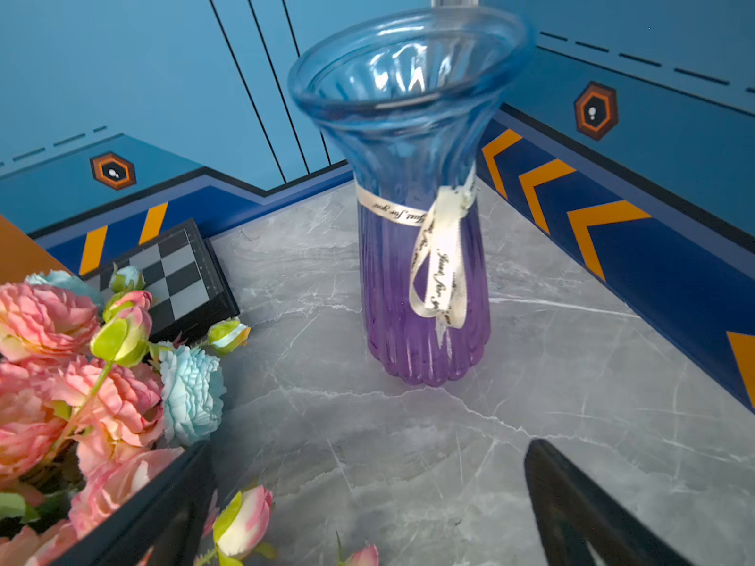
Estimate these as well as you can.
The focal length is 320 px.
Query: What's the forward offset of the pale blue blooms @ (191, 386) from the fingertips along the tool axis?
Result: 10.3 cm
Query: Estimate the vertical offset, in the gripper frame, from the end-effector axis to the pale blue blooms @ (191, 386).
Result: down: 7.6 cm
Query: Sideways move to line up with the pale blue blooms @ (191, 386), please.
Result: left: 12.5 cm
